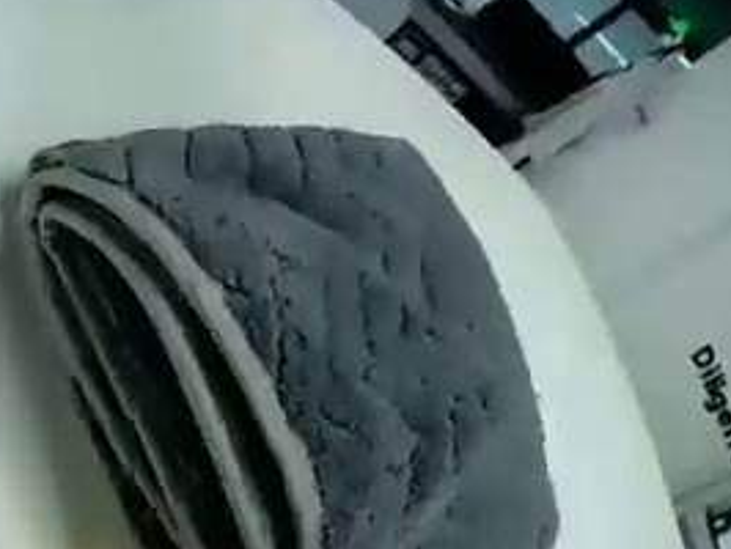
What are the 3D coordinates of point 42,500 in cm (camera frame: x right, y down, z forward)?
(-7.0, 5.0, 10.7)

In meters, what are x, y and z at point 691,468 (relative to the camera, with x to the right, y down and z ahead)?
(1.461, 0.791, 2.157)

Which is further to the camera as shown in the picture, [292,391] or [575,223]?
[575,223]

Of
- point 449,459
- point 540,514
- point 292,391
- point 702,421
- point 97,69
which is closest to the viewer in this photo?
point 292,391

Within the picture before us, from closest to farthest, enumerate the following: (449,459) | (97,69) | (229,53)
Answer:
1. (449,459)
2. (97,69)
3. (229,53)

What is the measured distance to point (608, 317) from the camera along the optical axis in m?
2.50

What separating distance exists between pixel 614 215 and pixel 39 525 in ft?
8.88

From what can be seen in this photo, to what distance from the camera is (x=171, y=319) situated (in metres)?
0.10

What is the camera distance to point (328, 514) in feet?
0.34

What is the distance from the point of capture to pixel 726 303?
2209 millimetres

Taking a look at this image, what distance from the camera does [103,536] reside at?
0.375 ft

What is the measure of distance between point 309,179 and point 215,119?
139 mm

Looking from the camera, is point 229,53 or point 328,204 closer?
point 328,204

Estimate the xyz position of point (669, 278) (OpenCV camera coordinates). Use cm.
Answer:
(137.0, -0.2, 235.7)

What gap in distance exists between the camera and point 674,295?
2.34 meters

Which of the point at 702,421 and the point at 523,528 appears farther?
the point at 702,421

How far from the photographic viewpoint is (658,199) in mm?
2394

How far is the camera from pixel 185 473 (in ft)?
0.35

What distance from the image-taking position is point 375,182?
159 millimetres

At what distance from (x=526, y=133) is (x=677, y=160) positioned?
72.8 centimetres

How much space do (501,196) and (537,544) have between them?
0.62 m

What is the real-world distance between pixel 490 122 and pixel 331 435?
261.5cm
